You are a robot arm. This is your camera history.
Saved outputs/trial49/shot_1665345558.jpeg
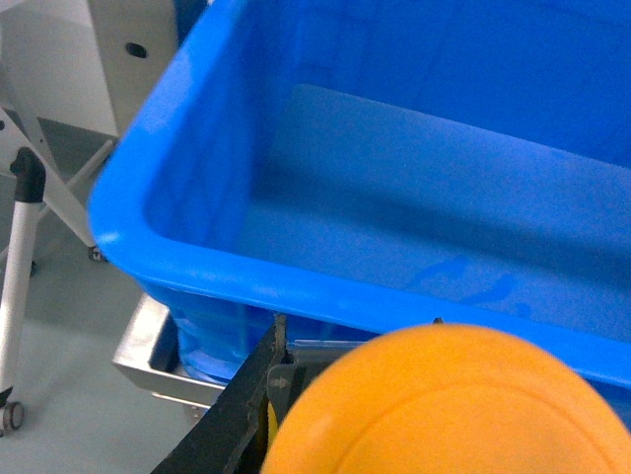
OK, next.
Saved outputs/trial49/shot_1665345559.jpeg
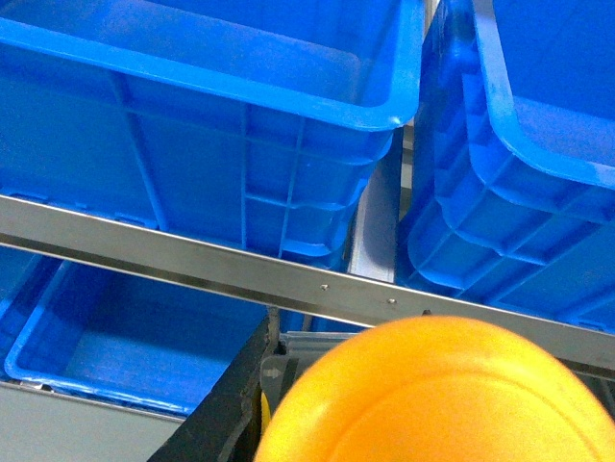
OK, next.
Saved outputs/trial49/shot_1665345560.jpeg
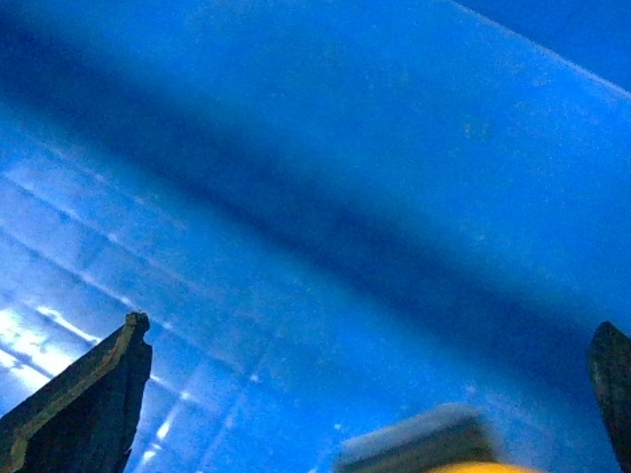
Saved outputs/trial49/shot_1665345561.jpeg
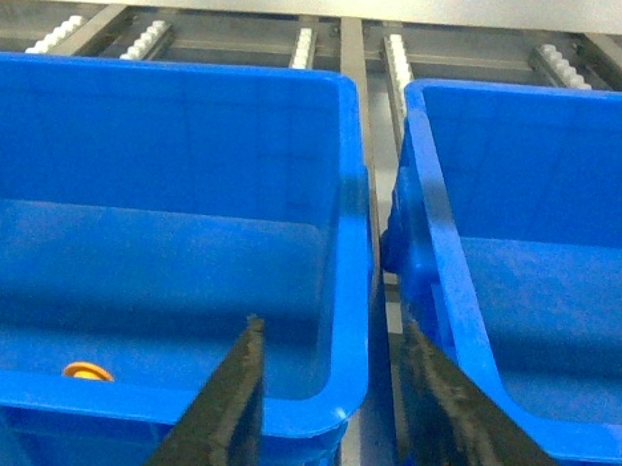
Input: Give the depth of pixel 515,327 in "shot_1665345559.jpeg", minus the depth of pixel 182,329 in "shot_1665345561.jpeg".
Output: -12.3 cm
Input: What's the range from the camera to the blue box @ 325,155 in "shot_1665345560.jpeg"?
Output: 25.3 cm
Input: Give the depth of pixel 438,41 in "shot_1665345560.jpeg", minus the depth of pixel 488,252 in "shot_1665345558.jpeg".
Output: -8.2 cm
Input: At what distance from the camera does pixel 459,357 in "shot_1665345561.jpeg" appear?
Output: 22.1 cm
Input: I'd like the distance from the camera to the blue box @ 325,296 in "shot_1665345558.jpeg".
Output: 12.4 cm
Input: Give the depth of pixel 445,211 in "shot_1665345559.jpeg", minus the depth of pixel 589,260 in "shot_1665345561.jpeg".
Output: -27.4 cm
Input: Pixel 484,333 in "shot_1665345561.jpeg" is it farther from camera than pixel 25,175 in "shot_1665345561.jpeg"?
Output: no
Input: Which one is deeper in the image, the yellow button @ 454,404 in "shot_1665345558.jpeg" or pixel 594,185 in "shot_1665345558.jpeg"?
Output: pixel 594,185 in "shot_1665345558.jpeg"
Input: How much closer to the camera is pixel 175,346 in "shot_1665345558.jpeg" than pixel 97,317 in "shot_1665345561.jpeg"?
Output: 18.1 cm
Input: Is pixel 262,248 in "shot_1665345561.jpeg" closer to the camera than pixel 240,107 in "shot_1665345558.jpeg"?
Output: no
